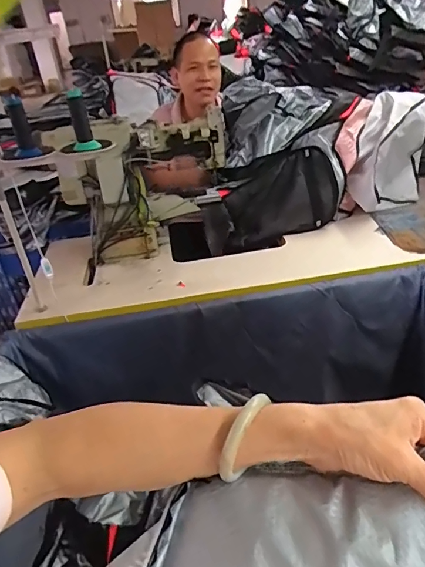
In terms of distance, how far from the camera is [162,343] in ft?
3.875

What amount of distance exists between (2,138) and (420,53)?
1709mm

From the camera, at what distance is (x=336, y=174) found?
1319mm

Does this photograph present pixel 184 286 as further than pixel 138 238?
No

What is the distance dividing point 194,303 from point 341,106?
788mm

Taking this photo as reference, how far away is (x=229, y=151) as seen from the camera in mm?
1330

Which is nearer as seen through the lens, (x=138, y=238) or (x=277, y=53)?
(x=138, y=238)

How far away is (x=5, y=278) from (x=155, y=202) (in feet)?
2.429

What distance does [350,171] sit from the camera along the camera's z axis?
1.323 metres

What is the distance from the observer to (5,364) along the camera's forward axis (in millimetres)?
975

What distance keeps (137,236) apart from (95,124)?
1.146 feet

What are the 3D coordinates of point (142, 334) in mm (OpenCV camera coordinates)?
(-193, 140, 1168)

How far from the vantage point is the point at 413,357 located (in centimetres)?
120.5

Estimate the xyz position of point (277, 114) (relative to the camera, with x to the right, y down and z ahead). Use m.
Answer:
(0.203, -0.526, 1.316)

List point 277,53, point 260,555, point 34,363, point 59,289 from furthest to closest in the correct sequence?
point 277,53 > point 59,289 > point 34,363 > point 260,555

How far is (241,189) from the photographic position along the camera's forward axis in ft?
4.421

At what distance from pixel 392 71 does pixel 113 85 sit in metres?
1.376

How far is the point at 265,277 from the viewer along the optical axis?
1327mm

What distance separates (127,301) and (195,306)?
185 mm

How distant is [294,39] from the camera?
196.0 cm

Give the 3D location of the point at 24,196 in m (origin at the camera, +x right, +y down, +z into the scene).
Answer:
(-0.622, -0.287, 1.405)

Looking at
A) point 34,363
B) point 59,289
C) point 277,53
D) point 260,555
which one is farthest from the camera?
point 277,53

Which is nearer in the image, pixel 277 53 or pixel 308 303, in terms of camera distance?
pixel 308 303
